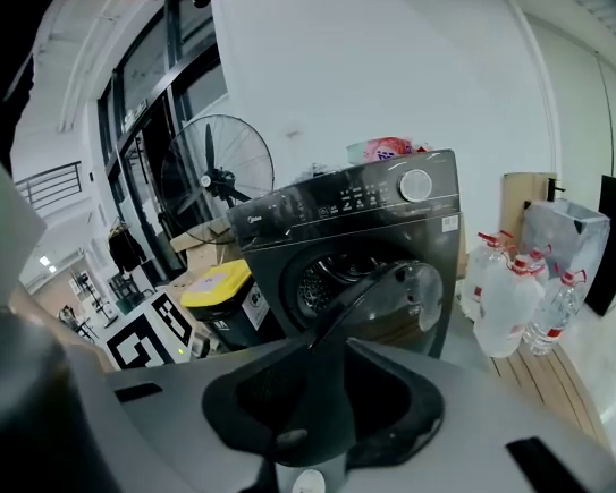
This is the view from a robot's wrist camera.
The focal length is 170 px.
1. From the camera, how far is pixel (278, 297) in mm?
around 541 mm
2. Depth of pixel (288, 313) from the viewer in mm?
around 561 mm
3. How far do you reckon pixel (342, 153) is from pixel (366, 205) in mm?
around 803 mm
4. Compare the depth of pixel (342, 153) and pixel (281, 183); which is closer to the camera?
pixel (342, 153)
5. Pixel (366, 205) or pixel (186, 142), which one's closer?
pixel (366, 205)
